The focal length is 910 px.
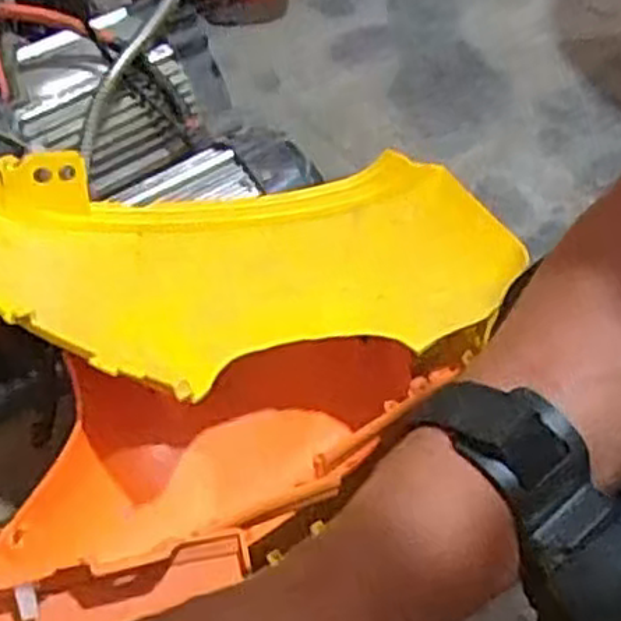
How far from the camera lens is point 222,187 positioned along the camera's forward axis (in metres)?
0.664

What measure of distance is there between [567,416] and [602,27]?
37.65 inches

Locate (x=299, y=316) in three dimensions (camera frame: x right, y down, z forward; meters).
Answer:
(-0.007, 0.003, 0.550)

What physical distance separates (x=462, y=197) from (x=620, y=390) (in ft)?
1.131

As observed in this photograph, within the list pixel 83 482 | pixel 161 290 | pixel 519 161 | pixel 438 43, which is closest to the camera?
pixel 83 482

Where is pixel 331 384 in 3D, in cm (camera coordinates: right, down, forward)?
(1.3, 4.6, 57.5)

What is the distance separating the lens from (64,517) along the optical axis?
19.40 inches

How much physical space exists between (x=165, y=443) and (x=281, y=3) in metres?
0.756

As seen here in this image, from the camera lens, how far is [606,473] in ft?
1.060

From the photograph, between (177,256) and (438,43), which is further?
(438,43)

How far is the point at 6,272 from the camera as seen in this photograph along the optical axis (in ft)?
1.741

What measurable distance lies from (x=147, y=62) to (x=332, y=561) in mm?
518

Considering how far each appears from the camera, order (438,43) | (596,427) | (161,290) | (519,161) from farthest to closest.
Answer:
(438,43)
(519,161)
(161,290)
(596,427)

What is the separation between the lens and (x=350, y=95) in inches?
41.59

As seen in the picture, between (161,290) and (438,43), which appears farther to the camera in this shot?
(438,43)

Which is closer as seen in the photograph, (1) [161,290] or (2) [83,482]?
(2) [83,482]

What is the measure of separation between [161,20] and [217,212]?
0.173 metres

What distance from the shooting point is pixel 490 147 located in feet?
3.221

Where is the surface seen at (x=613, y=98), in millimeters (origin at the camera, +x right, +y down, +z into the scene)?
(354, -248, 1041)

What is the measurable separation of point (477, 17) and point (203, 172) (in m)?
0.602

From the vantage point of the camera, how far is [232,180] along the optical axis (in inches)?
26.36

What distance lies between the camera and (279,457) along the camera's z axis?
0.585m

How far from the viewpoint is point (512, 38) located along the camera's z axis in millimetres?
1111
